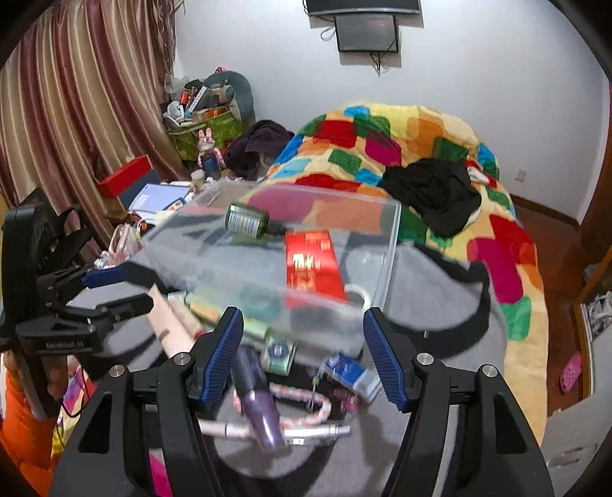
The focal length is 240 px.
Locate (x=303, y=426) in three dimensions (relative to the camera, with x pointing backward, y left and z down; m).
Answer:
(-0.142, -0.002, 0.128)

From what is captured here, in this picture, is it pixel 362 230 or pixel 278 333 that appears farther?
pixel 362 230

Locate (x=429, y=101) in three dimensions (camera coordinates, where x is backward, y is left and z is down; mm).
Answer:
(-1180, -871, -1031)

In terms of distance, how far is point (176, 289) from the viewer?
270 mm

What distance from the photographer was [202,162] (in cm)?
110.4

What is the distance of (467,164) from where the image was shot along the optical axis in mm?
631

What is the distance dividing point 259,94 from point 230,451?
2062 millimetres

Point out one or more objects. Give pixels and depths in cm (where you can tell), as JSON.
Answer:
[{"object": "braided cord", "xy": [301, 416]}, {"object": "purple tube", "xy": [256, 398], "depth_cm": 13.9}, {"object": "curtain", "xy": [77, 114]}, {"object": "patchwork quilt", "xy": [382, 141], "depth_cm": 73.1}, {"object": "white tape roll", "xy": [355, 296], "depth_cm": 21.9}, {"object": "black garment", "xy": [432, 190], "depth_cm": 55.9}]

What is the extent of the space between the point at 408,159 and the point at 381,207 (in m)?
0.61

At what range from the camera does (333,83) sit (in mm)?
1349

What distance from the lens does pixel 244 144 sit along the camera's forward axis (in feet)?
3.16

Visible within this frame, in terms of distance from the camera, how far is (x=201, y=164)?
1.11m

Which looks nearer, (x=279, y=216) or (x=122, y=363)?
(x=122, y=363)

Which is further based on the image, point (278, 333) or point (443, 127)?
point (443, 127)

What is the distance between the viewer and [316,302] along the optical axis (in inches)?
6.23

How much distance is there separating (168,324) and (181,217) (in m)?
0.14

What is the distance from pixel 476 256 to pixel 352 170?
1.473 feet

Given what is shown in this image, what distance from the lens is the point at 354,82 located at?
129.3 cm
